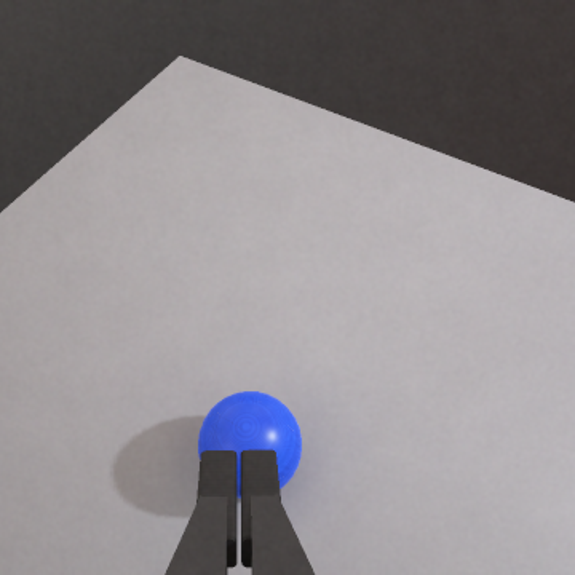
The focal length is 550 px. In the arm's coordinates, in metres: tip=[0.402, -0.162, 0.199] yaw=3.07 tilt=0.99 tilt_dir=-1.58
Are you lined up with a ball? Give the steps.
Ball: pixel (253, 432)
Spot straight below the gripper: (270, 561)
Offset right in the picture ≈ -0.005 m
Offset up in the picture ≈ 0.062 m
Picture right, in the arm's axes = (cos(yaw), sin(yaw)) = (cos(3.07), sin(3.07)) = (-0.997, 0.072)
Picture up, in the arm's axes = (-sin(yaw), cos(yaw)) = (-0.072, -0.997)
Move = offset right × picture right + offset up × picture up = -0.005 × (-0.997, 0.072) + 0.062 × (-0.072, -0.997) = (0.001, -0.062) m
Goal = tip + move = (0.402, -0.162) + (0.001, -0.062) = (0.403, -0.224) m
Length of the move = √(0.001² + (-0.062)²) = 0.062 m
Lined up (within 0.02 m)? 0.062 ≥ 0.02, so no
